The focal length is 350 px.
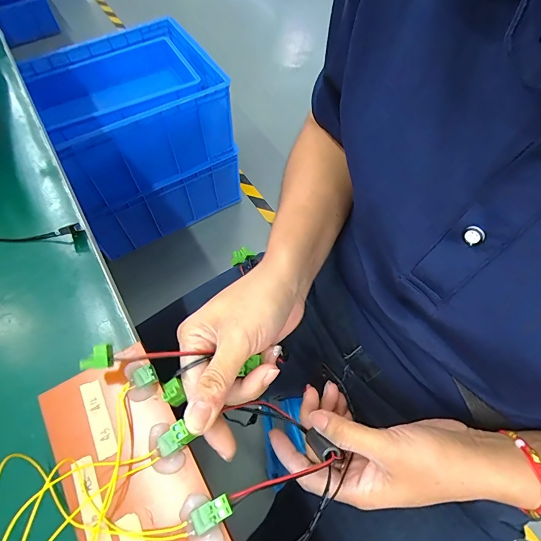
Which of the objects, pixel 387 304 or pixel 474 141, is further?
pixel 387 304

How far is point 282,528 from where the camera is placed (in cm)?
43.2

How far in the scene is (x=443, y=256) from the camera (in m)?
0.22

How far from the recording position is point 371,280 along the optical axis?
32.3 cm

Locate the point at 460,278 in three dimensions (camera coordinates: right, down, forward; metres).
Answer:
(0.115, 0.005, 0.213)

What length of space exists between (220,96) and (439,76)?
0.84m

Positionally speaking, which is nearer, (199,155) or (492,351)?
(492,351)

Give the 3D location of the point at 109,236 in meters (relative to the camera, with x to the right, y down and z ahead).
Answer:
(-0.484, -0.102, 1.058)

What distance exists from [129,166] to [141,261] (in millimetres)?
346

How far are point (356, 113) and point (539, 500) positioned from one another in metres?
0.29

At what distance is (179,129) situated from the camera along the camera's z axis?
924 mm

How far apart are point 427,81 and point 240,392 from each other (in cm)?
22.3

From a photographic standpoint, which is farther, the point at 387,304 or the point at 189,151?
the point at 189,151

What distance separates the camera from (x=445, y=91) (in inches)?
7.59

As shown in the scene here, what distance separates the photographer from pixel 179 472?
0.21m

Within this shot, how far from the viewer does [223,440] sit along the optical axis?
0.739ft

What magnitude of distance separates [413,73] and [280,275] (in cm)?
15.4

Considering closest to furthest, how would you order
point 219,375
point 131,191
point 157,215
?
point 219,375 → point 131,191 → point 157,215

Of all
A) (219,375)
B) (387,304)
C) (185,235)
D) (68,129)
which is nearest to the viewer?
(219,375)

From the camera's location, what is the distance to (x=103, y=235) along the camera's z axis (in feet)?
3.42

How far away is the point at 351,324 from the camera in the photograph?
0.37 meters

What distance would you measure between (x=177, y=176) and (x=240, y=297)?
0.88m

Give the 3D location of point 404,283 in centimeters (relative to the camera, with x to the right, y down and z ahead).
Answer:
(9.2, 0.9, 24.3)
